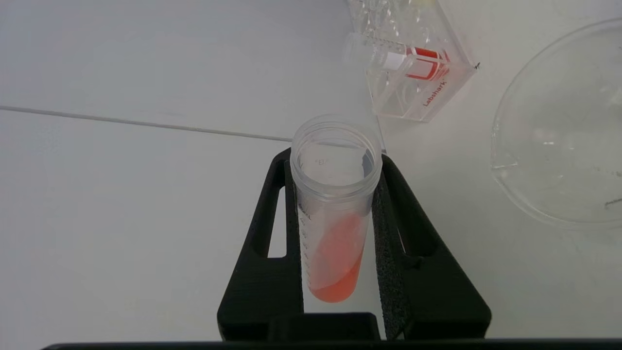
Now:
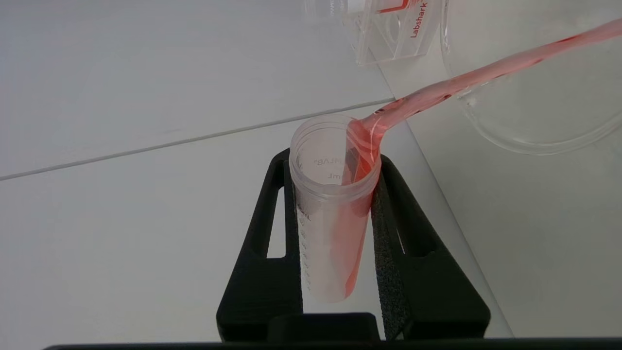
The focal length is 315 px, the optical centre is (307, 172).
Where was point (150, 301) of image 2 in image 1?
[102, 280]
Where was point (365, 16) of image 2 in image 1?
[395, 75]
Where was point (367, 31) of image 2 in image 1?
[391, 87]
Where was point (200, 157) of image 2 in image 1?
[195, 148]
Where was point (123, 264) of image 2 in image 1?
[83, 233]
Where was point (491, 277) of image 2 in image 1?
hidden
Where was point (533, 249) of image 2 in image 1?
hidden
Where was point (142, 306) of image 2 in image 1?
[92, 284]
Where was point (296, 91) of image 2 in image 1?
[301, 116]
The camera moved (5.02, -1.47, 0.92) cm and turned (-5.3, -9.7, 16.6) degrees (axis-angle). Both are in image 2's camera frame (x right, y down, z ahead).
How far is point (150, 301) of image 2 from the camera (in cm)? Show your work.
In image 1: (102, 280)
Lens distortion: small
Without the rotation = (102, 280) rotated by (5.3, 9.7, -16.6) degrees = (205, 282)
Shift in x = 205 − 150 = 55 px
Pixels from centre = 205 − 307 = -102 px
Depth = (focal length × move right − pixels from centre × move ahead) ÷ shift = (315 × 5.02 − (-102) × 0.92) ÷ 55 = (1581.3 − (-93.84)) ÷ 55 = 1675.14 ÷ 55 = 30.5 cm
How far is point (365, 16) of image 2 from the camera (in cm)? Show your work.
In image 1: (395, 75)
Lens distortion: small
Without the rotation = (395, 75) rotated by (5.3, 9.7, -16.6) degrees = (420, 4)
Shift in x = 420 − 365 = 55 px
Pixels from centre = 420 − 307 = 113 px
Depth = (focal length × move right − pixels from centre × move ahead) ÷ shift = (315 × 5.02 − 113 × 0.92) ÷ 55 = (1581.3 − 103.96) ÷ 55 = 1477.34 ÷ 55 = 26.9 cm
